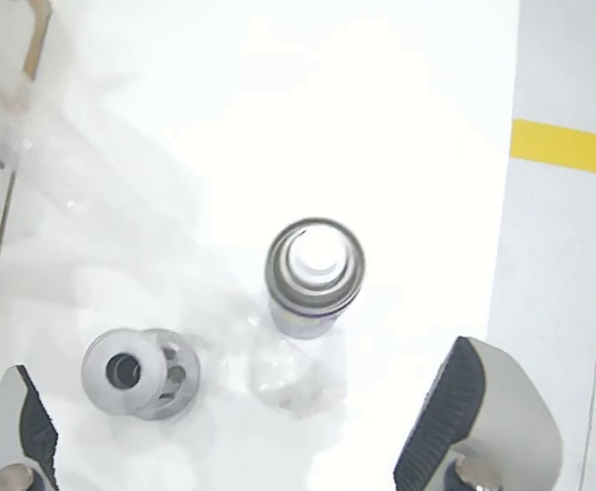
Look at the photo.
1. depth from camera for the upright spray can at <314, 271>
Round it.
It's 17 centimetres away.
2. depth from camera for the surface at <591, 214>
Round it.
It's 97 centimetres away.
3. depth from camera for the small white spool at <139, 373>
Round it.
It's 20 centimetres away.
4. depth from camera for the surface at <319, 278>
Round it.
It's 17 centimetres away.
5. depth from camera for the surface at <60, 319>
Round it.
It's 26 centimetres away.
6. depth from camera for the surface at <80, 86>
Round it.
It's 31 centimetres away.
